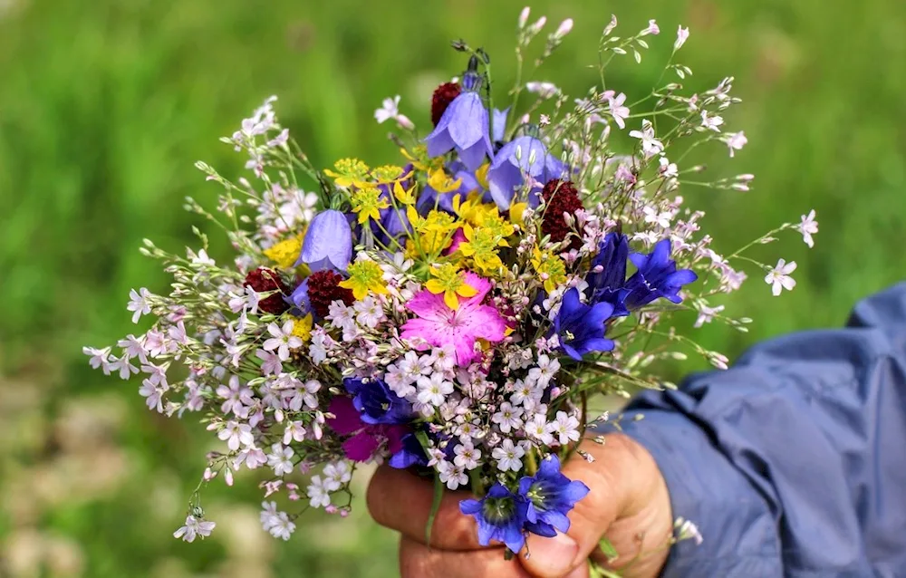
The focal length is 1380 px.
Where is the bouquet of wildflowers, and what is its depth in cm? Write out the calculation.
Pixel: (444, 292)
Opposite edges: (161, 411), (743, 145)
Span in pixels = √((743 - 161)² + (411 - 145)²) = 640 px
Actual span ≈ 18.9 cm
Depth = focal length · actual span / span in pixels = 1380 · 18.9 / 640 = 40.8 cm
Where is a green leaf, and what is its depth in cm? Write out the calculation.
Pixel: (434, 508)
Opposite edges: (428, 546), (439, 476)
Span in pixels = √((439 - 428)² + (546 - 476)²) = 71 px
Actual span ≈ 2.2 cm
Depth = focal length · actual span / span in pixels = 1380 · 2.2 / 71 = 42.8 cm
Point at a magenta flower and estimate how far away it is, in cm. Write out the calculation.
Pixel: (455, 321)
Opposite edges: (407, 321), (505, 322)
Span in pixels = √((505 - 407)² + (322 - 321)²) = 98 px
Actual span ≈ 2.8 cm
Depth = focal length · actual span / span in pixels = 1380 · 2.8 / 98 = 39.4 cm
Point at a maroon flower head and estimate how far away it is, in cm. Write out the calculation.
Pixel: (557, 207)
Opposite edges: (558, 178), (569, 247)
Span in pixels = √((569 - 558)² + (247 - 178)²) = 70 px
Actual span ≈ 2.0 cm
Depth = focal length · actual span / span in pixels = 1380 · 2.0 / 70 = 39.4 cm
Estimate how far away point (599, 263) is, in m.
0.40
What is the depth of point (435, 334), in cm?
39.2
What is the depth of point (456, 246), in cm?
40.5
